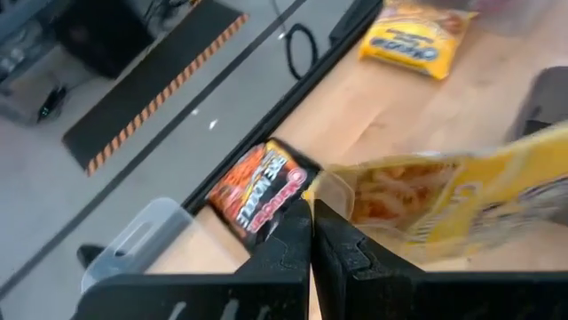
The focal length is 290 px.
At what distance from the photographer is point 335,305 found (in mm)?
72

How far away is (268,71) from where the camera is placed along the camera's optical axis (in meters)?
1.708

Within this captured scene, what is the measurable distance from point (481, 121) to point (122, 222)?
1623mm

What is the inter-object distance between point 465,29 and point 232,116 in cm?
133.1

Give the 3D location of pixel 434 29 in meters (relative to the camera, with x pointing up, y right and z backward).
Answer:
(0.193, 0.215, -0.412)

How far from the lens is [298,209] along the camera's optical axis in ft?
0.305

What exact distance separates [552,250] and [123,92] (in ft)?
7.423

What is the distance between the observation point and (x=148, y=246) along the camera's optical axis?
374 millimetres

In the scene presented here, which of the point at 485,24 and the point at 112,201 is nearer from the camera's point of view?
the point at 485,24

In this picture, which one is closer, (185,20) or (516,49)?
(516,49)

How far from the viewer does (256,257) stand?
0.062 m

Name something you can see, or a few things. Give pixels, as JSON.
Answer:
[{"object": "clear plastic tub", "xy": [143, 240]}]

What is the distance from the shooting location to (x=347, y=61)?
18.54 inches

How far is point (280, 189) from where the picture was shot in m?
0.361

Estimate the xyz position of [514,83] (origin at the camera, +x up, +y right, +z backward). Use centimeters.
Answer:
(10.7, 30.5, -38.0)

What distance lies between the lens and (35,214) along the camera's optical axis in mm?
1686

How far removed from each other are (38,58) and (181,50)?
3.509 feet

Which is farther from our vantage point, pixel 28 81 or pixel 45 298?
pixel 28 81
